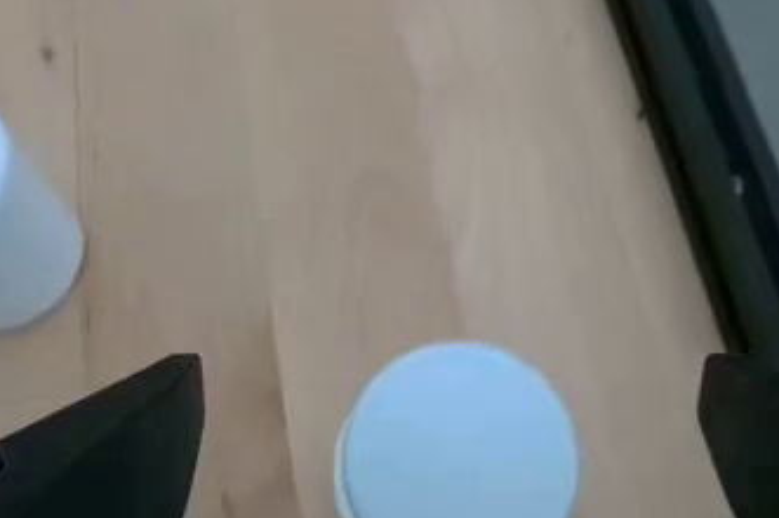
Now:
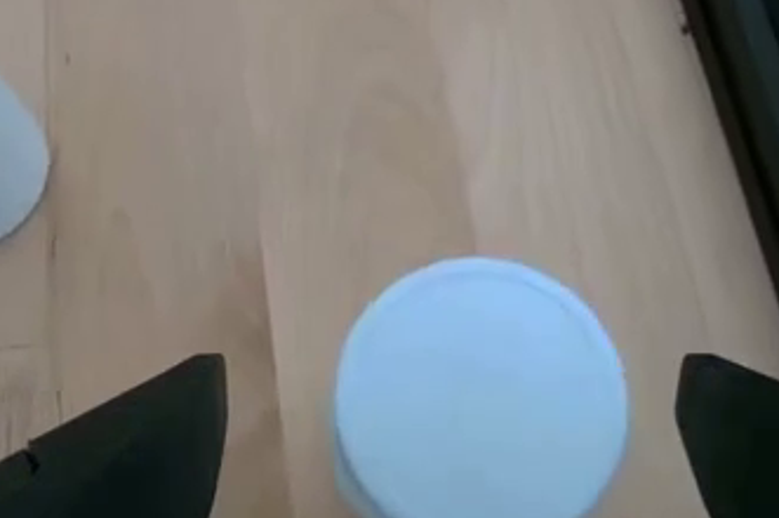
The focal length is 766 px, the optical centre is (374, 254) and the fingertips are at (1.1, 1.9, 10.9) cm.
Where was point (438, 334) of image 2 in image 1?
[427, 405]
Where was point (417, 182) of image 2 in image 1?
[409, 256]
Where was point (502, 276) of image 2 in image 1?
[483, 356]
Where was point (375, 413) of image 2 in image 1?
[375, 469]
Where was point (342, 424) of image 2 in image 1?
[349, 480]
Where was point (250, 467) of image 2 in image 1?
[267, 511]
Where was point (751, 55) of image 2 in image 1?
[694, 137]
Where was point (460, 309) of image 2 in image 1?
[444, 384]
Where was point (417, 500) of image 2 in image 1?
out of view
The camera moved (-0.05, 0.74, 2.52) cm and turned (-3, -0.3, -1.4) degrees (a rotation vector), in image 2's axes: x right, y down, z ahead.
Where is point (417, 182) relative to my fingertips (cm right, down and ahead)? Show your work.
In image 1: (409, 256)
Lens distortion: small
Without the rotation = (409, 256) rotated by (3, 0.3, 1.4) degrees = (413, 217)
Disparity in y = 217 - 182 = 35 px
Pixels from centre = 217 - 254 = -37 px
Depth = (focal length · move down - pixels from centre · move ahead) / disparity = (766 · 0.74 - (-37) · 2.52) / 35 = (566.84 - (-93.24)) / 35 = 660.08 / 35 = 18.9 cm
Right of the camera = (x - centre x) · depth / focal length = (417 - 374) · 18.9 / 766 = 1.1 cm
Down from the camera = (y - centre y) · depth / focal length = (182 - 254) · 18.9 / 766 = -1.8 cm
From the fingertips = (right, down, depth) - fingertips = (1.1, -1.8, 18.9) - (1.1, 1.9, 10.9) = (0.0, -3.7, 8.0) cm
Between the fingers? no
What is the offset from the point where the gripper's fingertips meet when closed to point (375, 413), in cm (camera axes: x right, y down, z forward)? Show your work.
In image 1: (375, 469)
Lens distortion: small, but the parallax is too slight for a reliable depth
Estimated depth ≈ 10.4 cm
Right of the camera = (x - centre x) · depth / focal length = (375 - 374) · 10.4 / 766 = 0.0 cm
Down from the camera = (y - centre y) · depth / focal length = (413 - 254) · 10.4 / 766 = 2.2 cm
From the fingertips = (right, down, depth) - fingertips = (0.0, 2.2, 10.4) - (1.1, 1.9, 10.9) = (-1.1, 0.3, -0.5) cm
Between the fingers? yes
